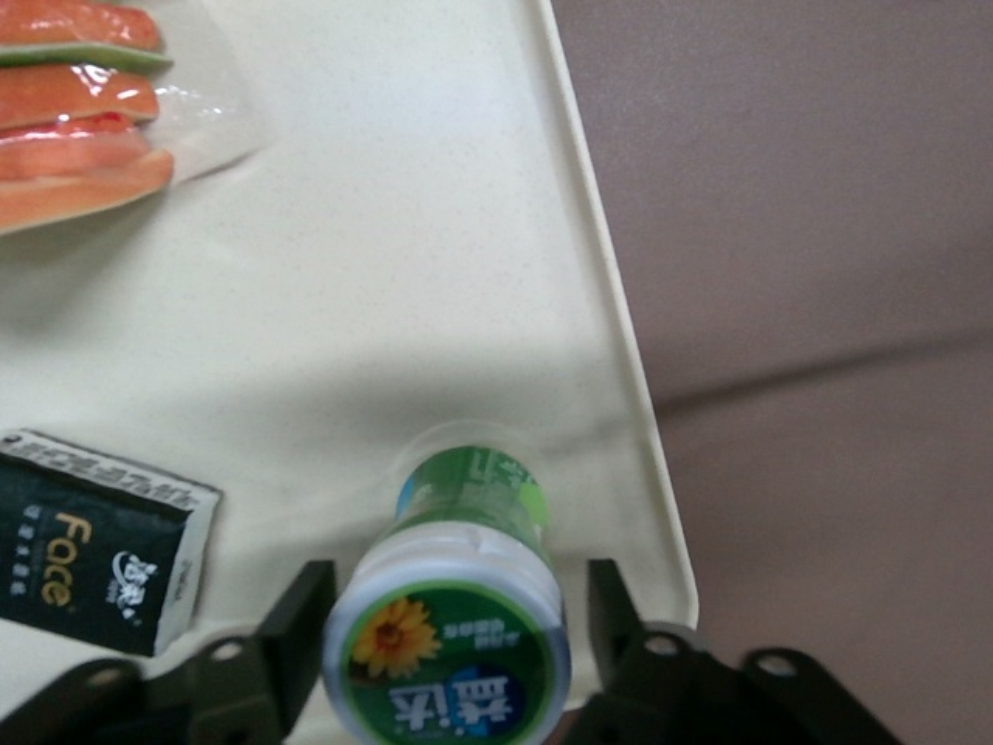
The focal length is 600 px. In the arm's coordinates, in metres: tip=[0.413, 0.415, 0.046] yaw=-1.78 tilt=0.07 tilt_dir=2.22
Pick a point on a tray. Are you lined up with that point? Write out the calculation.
Tray: pixel (388, 280)
Where the gripper would land: (465, 578)
Error right in the image ≈ -0.027 m
Error up in the image ≈ 0.076 m
Image right, in the arm's axes = (cos(yaw), sin(yaw)) = (cos(-1.78), sin(-1.78)) = (-0.208, -0.978)
Image up, in the arm's axes = (-sin(yaw), cos(yaw)) = (0.978, -0.208)
Move = error right × image right + error up × image up = -0.027 × (-0.208, -0.978) + 0.076 × (0.978, -0.208) = (0.080, 0.011) m
New position = tip + move = (0.413, 0.415) + (0.080, 0.011) = (0.493, 0.426) m
Distance to move = √(0.080² + 0.011²) = 0.081 m
Lined up (within 0.02 m)? 0.081 ≥ 0.02, so no
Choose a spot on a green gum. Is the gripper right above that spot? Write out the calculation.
Green gum: pixel (458, 621)
Where the gripper would land: (465, 578)
Error right in the image ≈ 0.002 m
Error up in the image ≈ 0.008 m, after correcting for the viewing angle (in raw pixels, the point is below the landing spot)
Image right, in the arm's axes = (cos(yaw), sin(yaw)) = (cos(-1.78), sin(-1.78)) = (-0.208, -0.978)
Image up, in the arm's axes = (-sin(yaw), cos(yaw)) = (0.978, -0.208)
Move = error right × image right + error up × image up = 0.002 × (-0.208, -0.978) + 0.008 × (0.978, -0.208) = (0.007, -0.004) m
New position = tip + move = (0.413, 0.415) + (0.007, -0.004) = (0.420, 0.411) m
Distance to move = √(0.007² + (-0.004)²) = 0.008 m
Lined up (within 0.02 m)? 0.008 < 0.02, so yes
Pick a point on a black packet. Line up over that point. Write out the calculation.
Black packet: pixel (93, 557)
Where the gripper would land: (465, 578)
Error right in the image ≈ -0.117 m
Error up in the image ≈ -0.006 m, after correcting for the viewing angle (in raw pixels, the point is above the landing spot)
Image right, in the arm's axes = (cos(yaw), sin(yaw)) = (cos(-1.78), sin(-1.78)) = (-0.208, -0.978)
Image up, in the arm's axes = (-sin(yaw), cos(yaw)) = (0.978, -0.208)
Move = error right × image right + error up × image up = -0.117 × (-0.208, -0.978) + (-0.006) × (0.978, -0.208) = (0.018, 0.116) m
New position = tip + move = (0.413, 0.415) + (0.018, 0.116) = (0.431, 0.531) m
Distance to move = √(0.018² + 0.116²) = 0.117 m
Lined up before the move (within 0.02 m)? 0.117 ≥ 0.02, so no
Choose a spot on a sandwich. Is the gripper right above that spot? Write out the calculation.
Sandwich: pixel (84, 110)
Where the gripper would land: (465, 578)
Error right in the image ≈ -0.100 m
Error up in the image ≈ 0.123 m
Image right, in the arm's axes = (cos(yaw), sin(yaw)) = (cos(-1.78), sin(-1.78)) = (-0.208, -0.978)
Image up, in the arm's axes = (-sin(yaw), cos(yaw)) = (0.978, -0.208)
Move = error right × image right + error up × image up = -0.100 × (-0.208, -0.978) + 0.123 × (0.978, -0.208) = (0.141, 0.072) m
New position = tip + move = (0.413, 0.415) + (0.141, 0.072) = (0.554, 0.487) m
Distance to move = √(0.141² + 0.072²) = 0.158 m
Lined up (within 0.02 m)? 0.158 ≥ 0.02, so no
